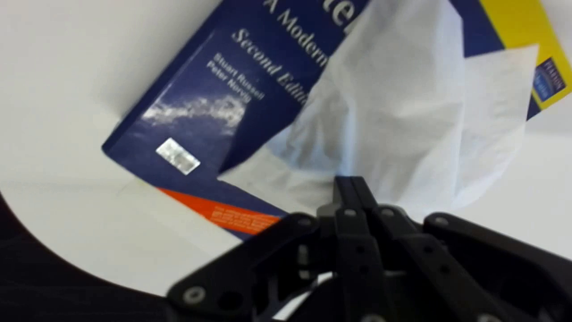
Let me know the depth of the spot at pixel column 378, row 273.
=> 8.7 centimeters.
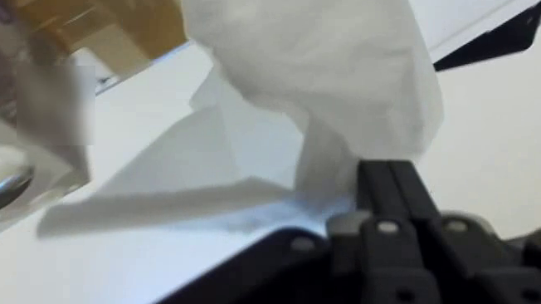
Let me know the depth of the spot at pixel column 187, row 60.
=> 59.7 centimeters.
